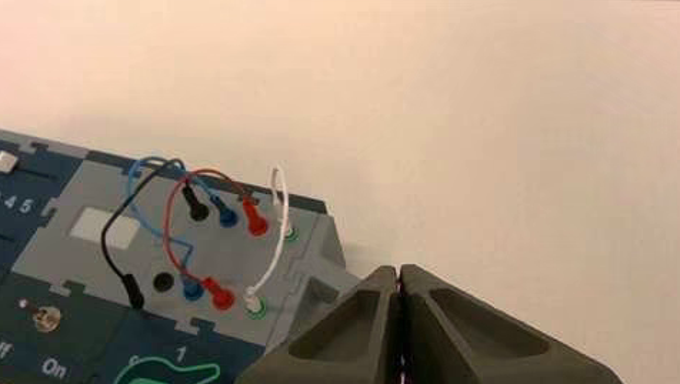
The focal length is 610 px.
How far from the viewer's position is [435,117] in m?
0.565

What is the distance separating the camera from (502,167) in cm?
52.5

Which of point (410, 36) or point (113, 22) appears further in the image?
point (113, 22)

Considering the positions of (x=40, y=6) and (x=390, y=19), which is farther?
(x=40, y=6)

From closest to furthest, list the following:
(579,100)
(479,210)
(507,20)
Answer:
(479,210), (579,100), (507,20)

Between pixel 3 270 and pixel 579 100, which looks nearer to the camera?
pixel 3 270

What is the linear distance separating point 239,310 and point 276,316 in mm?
25

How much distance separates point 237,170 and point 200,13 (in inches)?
9.25

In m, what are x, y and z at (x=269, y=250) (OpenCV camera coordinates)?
(-0.047, 0.039, 0.409)

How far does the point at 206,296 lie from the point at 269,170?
183 millimetres

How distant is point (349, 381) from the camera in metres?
0.083

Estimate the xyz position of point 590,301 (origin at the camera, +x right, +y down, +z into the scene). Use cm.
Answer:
(18.8, 8.2, 44.9)

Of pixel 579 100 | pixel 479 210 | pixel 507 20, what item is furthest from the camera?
pixel 507 20

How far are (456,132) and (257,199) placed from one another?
212mm

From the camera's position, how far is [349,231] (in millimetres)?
510

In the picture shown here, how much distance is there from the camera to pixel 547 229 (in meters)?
0.486

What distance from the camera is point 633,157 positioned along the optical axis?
0.511 m

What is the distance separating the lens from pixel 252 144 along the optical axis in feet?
1.888

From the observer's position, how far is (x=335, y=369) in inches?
3.41

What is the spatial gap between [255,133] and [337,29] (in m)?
0.157

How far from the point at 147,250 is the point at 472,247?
247 millimetres

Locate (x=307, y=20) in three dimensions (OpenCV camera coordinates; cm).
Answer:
(-3.4, -18.8, 66.3)

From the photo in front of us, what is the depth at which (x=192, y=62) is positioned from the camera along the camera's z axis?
0.650 metres
